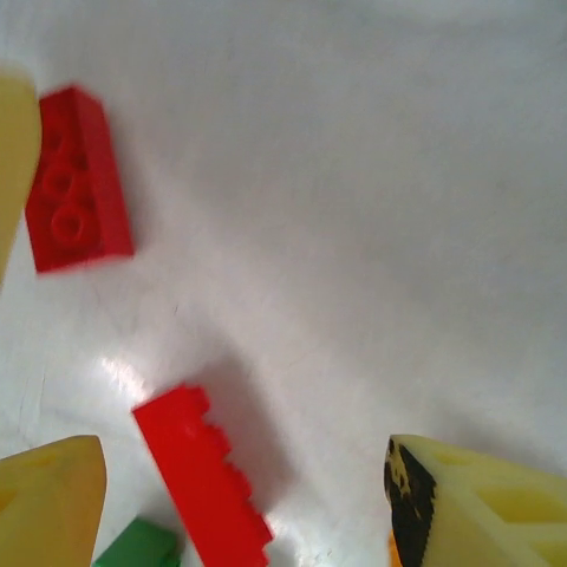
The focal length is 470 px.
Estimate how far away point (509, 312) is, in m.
0.15
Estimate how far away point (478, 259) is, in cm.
15.2
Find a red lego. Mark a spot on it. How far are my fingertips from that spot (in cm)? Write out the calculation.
Where the fingertips would meet: at (244, 460), depth ≈ 9.3 cm
Red lego: at (230, 534), depth ≈ 15.0 cm
Ahead = object depth - fingertip depth = 15.0 - 9.3 = 5.7 cm
Right of the fingertips ≈ -0.3 cm
Down from the fingertips ≈ 4.6 cm
Distance = sqrt(ahead^2 + right^2 + down^2) = sqrt(5.7^2 + (-0.3)^2 + 4.6^2) = 7.3 cm
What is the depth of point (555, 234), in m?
0.15
